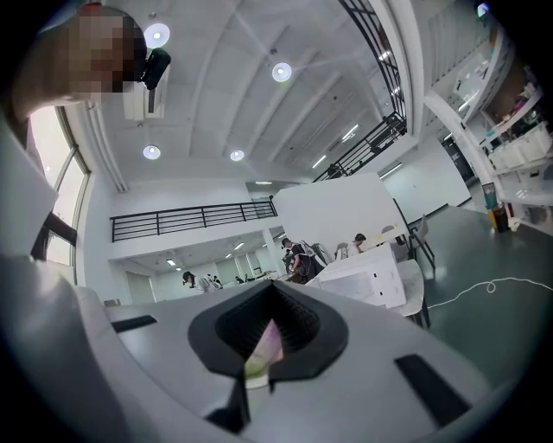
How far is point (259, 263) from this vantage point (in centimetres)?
628.0

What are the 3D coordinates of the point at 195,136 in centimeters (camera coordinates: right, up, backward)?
(-295.9, 309.4, -393.4)

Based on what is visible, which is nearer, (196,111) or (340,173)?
(196,111)

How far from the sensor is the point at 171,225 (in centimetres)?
351.0

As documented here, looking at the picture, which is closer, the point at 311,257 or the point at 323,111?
the point at 311,257

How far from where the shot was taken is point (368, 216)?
9.692 feet

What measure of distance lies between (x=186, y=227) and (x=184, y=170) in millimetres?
2400

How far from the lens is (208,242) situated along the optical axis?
4.02 meters

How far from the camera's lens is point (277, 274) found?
4.67 m

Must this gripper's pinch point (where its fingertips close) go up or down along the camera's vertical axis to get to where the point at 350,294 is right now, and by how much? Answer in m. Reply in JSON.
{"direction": "down", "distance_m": 0.401}

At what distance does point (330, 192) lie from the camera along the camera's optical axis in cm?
370.5

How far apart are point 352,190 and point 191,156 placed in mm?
6015

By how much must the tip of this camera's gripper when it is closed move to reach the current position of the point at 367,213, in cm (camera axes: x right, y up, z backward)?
(239.5, 21.1, -285.7)

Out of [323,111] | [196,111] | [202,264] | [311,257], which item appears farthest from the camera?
[202,264]

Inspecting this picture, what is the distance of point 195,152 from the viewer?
14.840ft

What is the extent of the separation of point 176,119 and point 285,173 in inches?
215.44

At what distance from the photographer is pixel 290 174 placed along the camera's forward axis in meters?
7.06

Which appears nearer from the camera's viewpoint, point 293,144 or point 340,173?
point 340,173

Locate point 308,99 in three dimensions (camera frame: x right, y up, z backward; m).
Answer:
(1.332, 4.729, -4.013)

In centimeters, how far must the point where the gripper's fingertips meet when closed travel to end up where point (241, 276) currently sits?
674.4

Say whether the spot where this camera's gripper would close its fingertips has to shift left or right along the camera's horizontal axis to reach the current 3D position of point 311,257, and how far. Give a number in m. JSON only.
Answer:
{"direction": "right", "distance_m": 0.780}

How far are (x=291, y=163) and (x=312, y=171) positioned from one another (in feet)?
5.48

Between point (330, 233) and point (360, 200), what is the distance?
4.313 feet

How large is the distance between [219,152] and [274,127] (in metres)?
2.58

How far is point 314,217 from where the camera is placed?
418.3cm

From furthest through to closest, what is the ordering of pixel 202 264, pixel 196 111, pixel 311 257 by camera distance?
1. pixel 202 264
2. pixel 196 111
3. pixel 311 257

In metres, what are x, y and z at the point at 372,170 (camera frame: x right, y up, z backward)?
(3.298, 1.670, -3.659)
